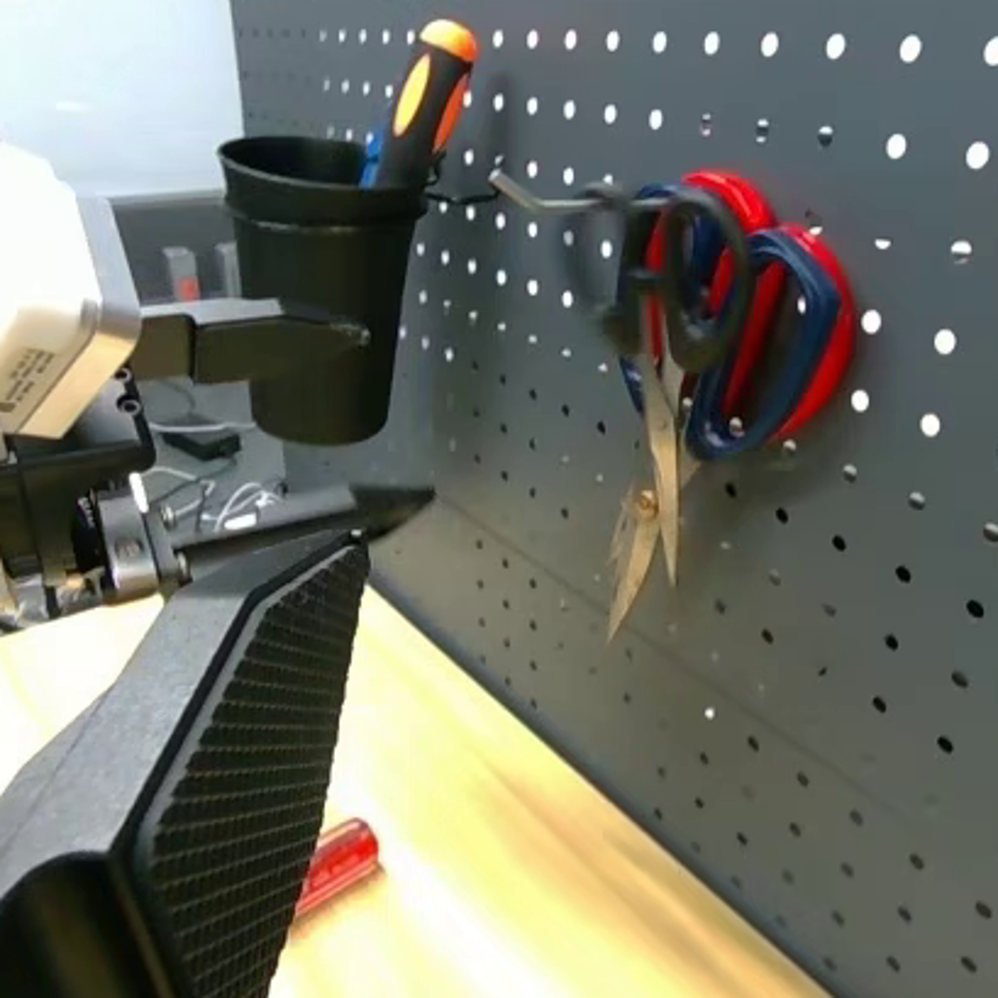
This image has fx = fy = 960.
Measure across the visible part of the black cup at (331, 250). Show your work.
True span: about 12.8 cm
Opposite edges: (317, 141), (357, 441)
Span in pixels = sqrt((357 - 317)^2 + (441 - 141)^2) = 303 px
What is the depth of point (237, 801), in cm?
7.0
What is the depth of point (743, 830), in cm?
37.6
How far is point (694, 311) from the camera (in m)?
0.285
